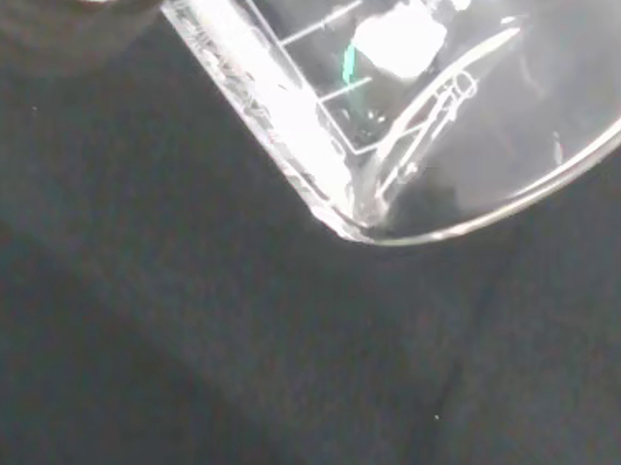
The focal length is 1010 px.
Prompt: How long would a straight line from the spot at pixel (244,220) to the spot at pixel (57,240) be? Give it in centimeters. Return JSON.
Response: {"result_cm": 5.5}

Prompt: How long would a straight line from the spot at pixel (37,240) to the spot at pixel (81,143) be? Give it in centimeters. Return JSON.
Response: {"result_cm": 2.9}

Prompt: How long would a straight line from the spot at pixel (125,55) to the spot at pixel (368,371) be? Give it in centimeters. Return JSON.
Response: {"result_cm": 11.4}

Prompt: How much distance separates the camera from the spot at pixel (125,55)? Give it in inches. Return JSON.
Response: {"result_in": 10.9}

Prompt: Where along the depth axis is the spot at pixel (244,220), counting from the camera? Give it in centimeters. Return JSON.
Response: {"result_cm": 28.6}

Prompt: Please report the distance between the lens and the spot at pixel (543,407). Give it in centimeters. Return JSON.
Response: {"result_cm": 33.4}

